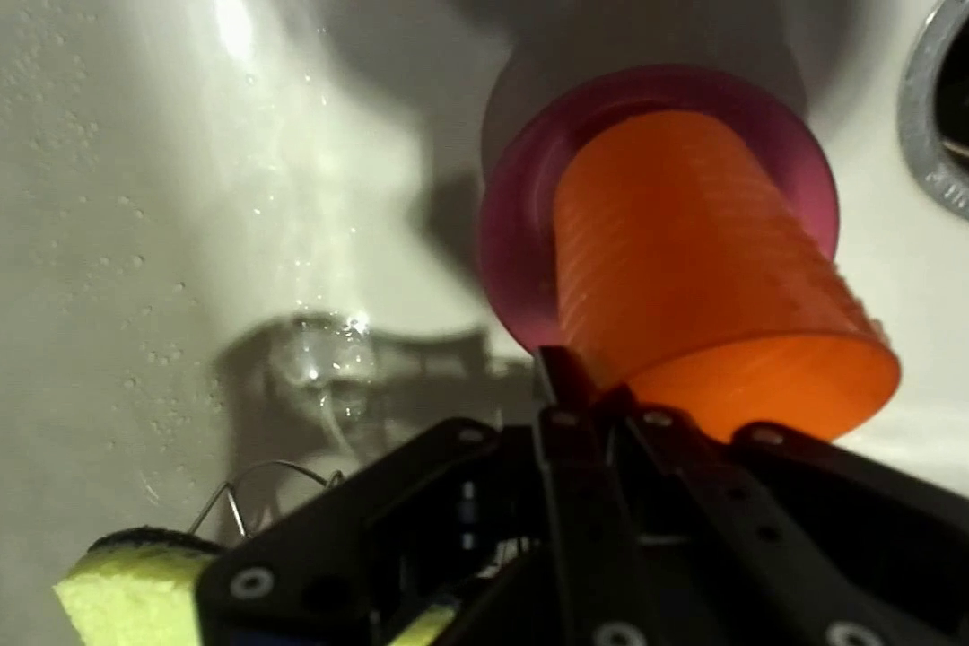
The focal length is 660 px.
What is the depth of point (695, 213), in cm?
15.7
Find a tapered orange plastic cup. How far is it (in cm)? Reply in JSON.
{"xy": [714, 317], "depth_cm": 13.5}
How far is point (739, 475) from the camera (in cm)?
10.2
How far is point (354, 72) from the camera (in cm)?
26.1
